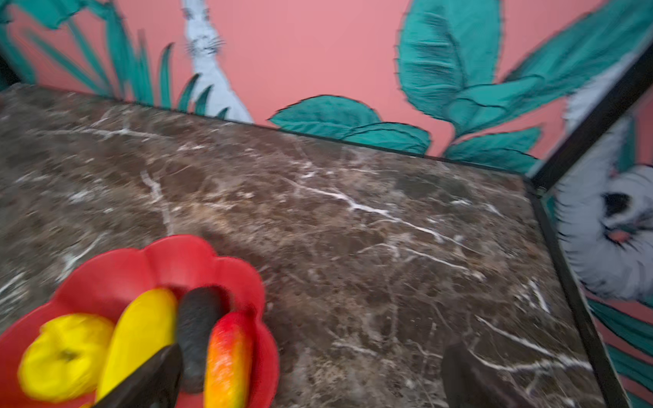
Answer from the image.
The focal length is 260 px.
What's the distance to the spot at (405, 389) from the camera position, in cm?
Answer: Approx. 26.4 cm
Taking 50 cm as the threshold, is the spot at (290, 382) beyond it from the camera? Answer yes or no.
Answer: No
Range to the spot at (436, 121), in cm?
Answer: Approx. 46.0 cm
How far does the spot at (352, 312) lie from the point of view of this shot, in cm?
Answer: Approx. 30.7 cm
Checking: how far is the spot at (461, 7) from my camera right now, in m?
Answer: Approx. 0.361 m
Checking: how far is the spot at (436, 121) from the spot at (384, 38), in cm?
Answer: Approx. 15.4 cm
